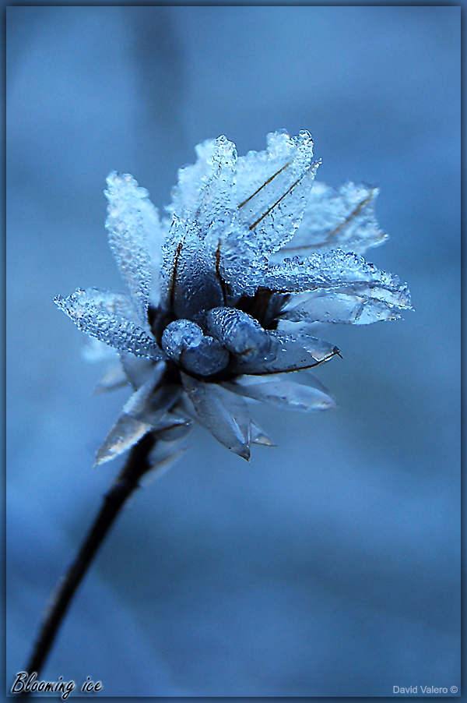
Side to side, the width of the flower petal seen at (265, 206) is about 0.2 inches.
The object referred to as the flower petal seen at (265, 206) is roughly 0.6 inches long.
